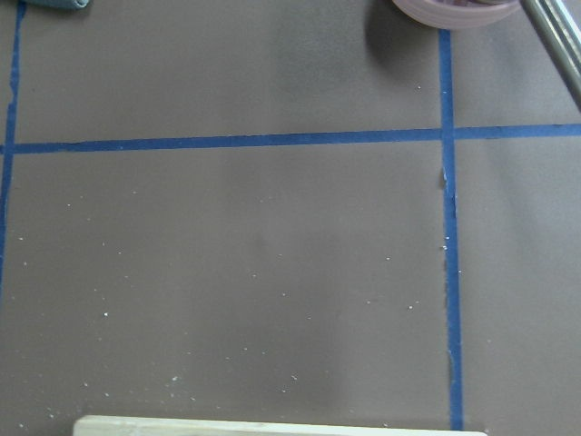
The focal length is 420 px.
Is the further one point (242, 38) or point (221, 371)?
point (242, 38)

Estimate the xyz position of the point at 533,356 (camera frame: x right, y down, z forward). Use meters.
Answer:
(0.190, 0.110, 0.330)

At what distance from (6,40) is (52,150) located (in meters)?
0.126

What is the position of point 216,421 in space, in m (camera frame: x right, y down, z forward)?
(-0.062, 0.170, 0.346)

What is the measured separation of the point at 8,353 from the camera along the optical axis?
378 mm

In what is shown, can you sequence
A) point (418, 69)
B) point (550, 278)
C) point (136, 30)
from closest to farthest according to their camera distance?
point (550, 278) < point (418, 69) < point (136, 30)

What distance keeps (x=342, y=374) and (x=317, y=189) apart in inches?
6.11

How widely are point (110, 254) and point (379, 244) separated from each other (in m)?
0.238

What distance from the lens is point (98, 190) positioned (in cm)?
38.4

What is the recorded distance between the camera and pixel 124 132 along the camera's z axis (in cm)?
38.6

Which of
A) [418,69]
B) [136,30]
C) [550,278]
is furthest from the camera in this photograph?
[136,30]

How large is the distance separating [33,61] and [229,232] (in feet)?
0.846

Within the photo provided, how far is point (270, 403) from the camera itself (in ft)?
1.141

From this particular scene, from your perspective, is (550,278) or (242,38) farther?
(242,38)

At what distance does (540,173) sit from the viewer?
343 mm

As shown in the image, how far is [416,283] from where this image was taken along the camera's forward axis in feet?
1.131

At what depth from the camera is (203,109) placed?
1.248 ft

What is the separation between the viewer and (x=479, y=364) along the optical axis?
33.3cm

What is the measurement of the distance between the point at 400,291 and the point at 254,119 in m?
0.194

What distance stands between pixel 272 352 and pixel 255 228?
0.106m

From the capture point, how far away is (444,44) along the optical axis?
14.25 inches

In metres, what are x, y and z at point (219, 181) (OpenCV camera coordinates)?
(-0.064, -0.031, 0.372)
